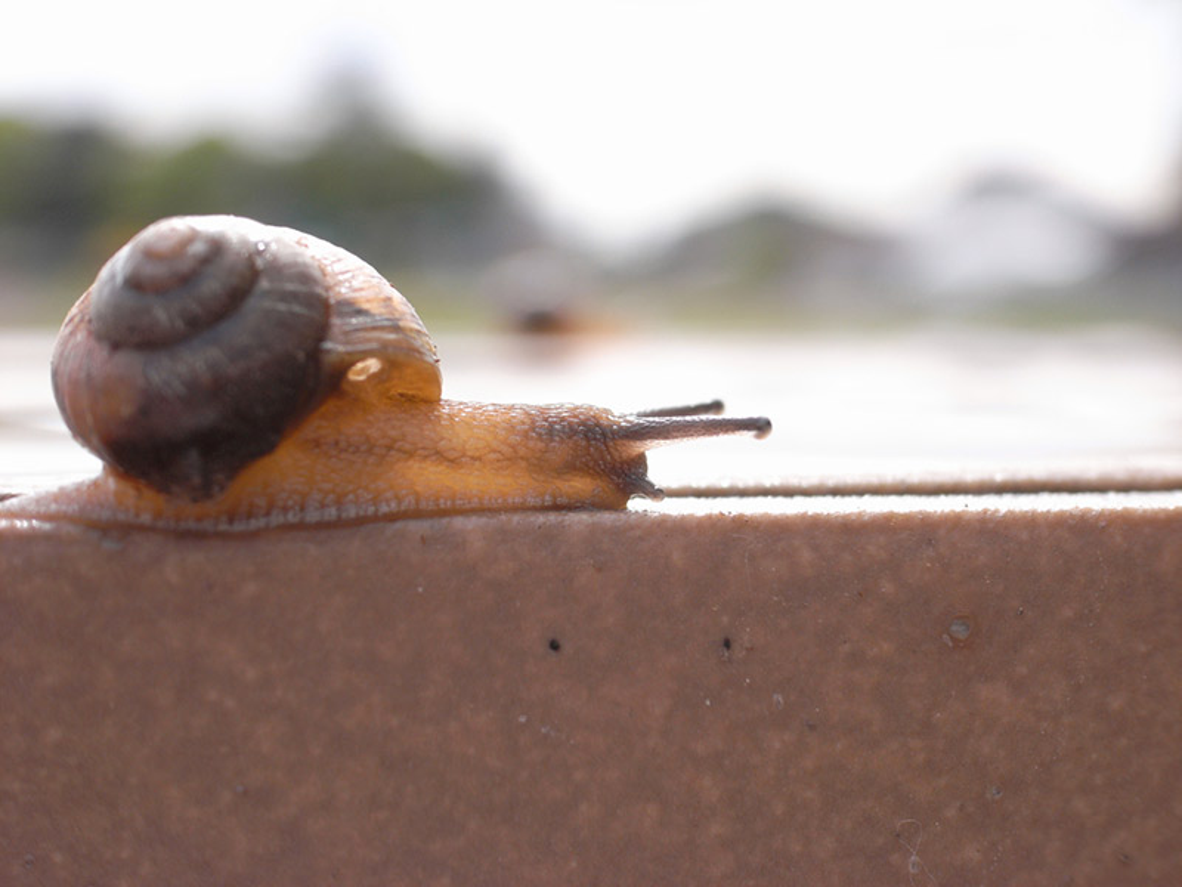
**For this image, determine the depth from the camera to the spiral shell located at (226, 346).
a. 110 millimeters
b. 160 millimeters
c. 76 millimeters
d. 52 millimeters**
c

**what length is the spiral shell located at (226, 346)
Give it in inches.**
0.7 inches

